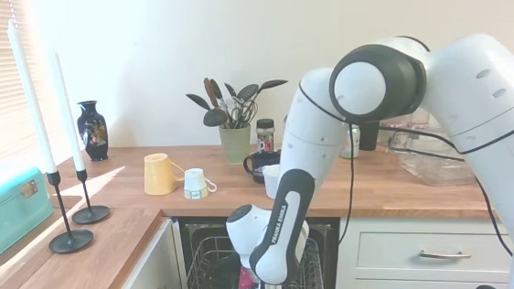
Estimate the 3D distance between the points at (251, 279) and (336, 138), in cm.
40.0
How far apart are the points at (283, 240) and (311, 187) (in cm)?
11.8
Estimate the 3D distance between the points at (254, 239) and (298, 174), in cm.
22.7
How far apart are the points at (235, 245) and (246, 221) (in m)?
0.067
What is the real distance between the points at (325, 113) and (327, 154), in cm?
7.8
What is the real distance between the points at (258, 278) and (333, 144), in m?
0.371
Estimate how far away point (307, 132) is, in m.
0.635
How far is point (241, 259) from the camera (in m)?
0.856
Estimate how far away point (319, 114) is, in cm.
61.4
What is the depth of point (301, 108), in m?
0.634
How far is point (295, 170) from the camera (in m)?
0.651
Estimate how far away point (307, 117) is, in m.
0.626
